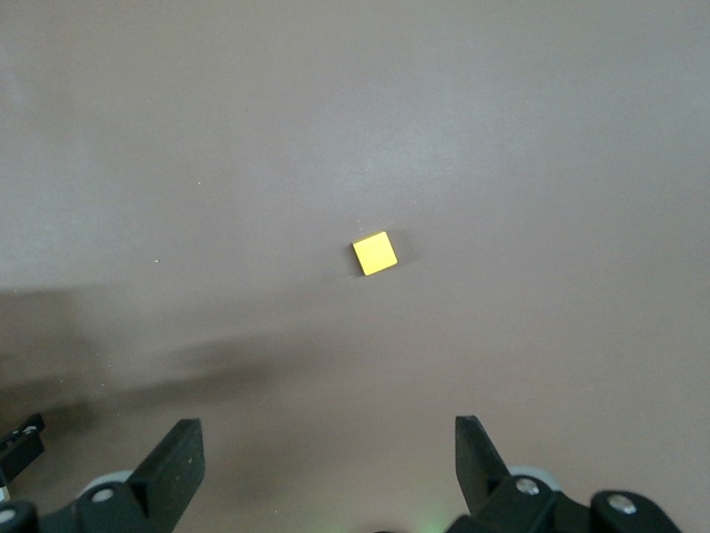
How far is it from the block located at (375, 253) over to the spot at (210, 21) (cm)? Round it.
42 cm.
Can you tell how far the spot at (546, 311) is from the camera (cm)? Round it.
69 cm.
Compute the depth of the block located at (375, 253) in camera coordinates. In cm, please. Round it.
66 cm.
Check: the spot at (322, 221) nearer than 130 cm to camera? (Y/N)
Y.
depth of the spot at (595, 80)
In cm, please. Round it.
65 cm.
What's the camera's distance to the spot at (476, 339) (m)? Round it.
0.69 m.
